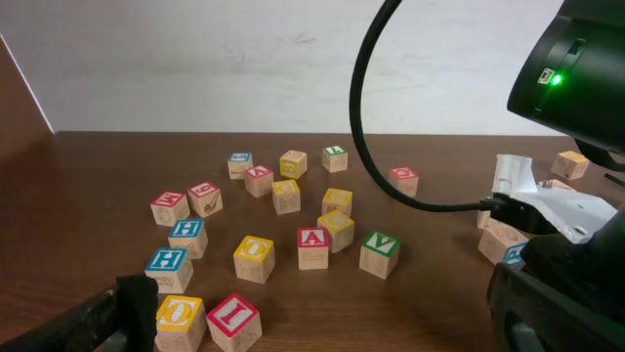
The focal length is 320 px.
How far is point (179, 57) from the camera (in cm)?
55.6
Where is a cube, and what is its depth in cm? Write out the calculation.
Location: (381, 245)
Opposite edges: (370, 273), (388, 235)
Apparent span = √((388 − 370)² + (273 − 235)²) = 42 px
Actual span ≈ 4.2 cm
Depth = focal length × actual span / apparent span = 320 × 4.2 / 42 = 32.0 cm
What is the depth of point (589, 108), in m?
0.14
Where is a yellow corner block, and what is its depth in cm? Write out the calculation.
Location: (255, 247)
Opposite edges: (239, 246), (268, 252)
Apparent span = √((268 − 239)² + (252 − 246)²) = 30 px
Actual span ≈ 3.0 cm
Depth = focal length × actual span / apparent span = 320 × 3.0 / 30 = 32.0 cm
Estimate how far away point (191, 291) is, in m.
0.30
